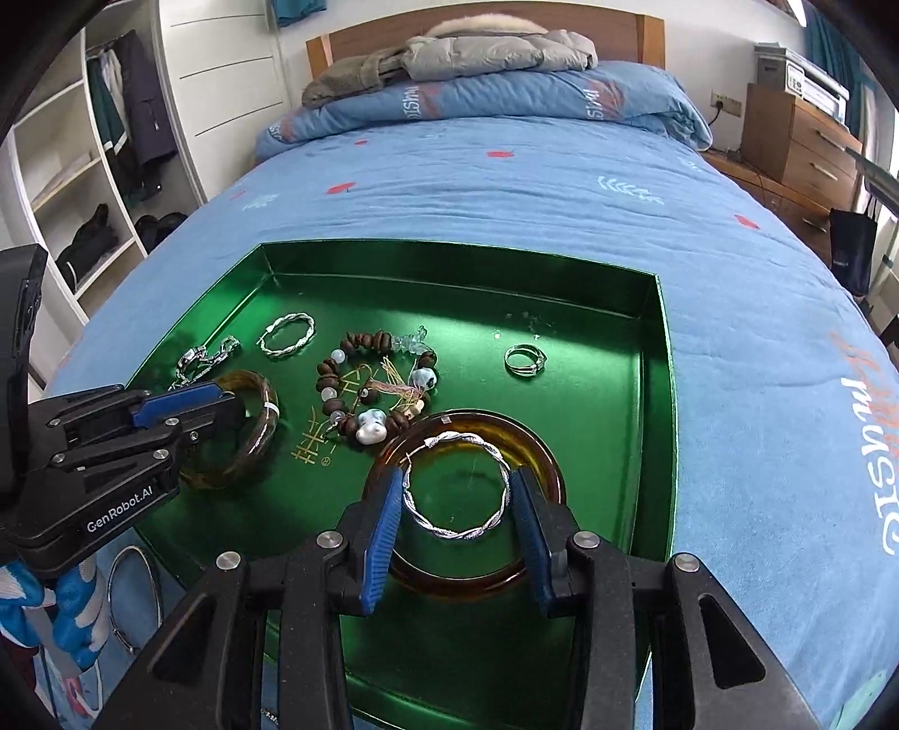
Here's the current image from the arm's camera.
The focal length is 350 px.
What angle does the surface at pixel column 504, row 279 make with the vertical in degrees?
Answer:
7
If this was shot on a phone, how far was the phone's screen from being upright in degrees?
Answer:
47
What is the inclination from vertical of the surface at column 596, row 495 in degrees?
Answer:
89
